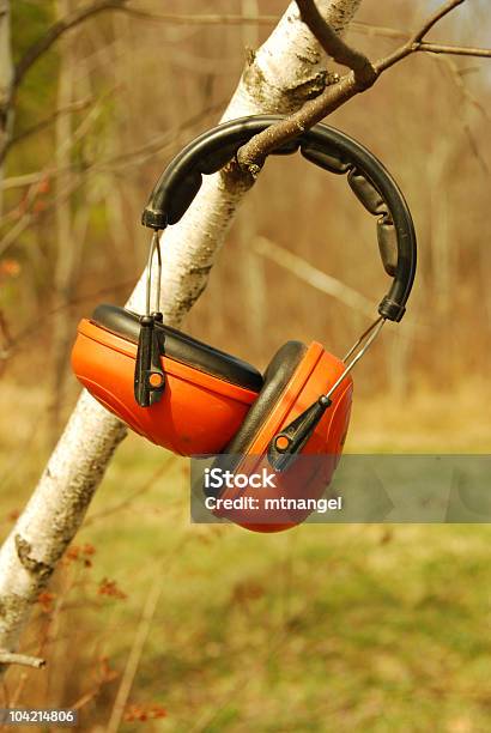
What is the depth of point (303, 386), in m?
1.62
